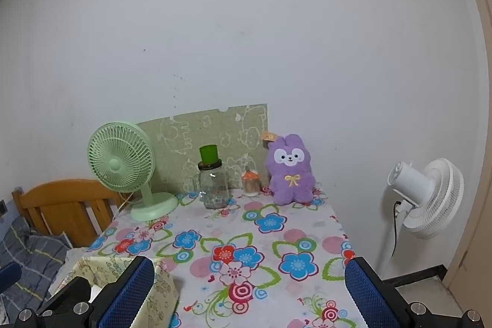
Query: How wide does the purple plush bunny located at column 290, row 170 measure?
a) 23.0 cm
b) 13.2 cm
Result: b
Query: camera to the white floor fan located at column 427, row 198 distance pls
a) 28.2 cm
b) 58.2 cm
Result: b
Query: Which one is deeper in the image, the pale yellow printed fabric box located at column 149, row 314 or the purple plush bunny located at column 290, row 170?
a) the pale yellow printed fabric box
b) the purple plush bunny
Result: b
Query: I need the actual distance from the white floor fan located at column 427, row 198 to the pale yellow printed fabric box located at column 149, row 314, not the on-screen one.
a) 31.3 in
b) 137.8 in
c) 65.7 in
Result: a
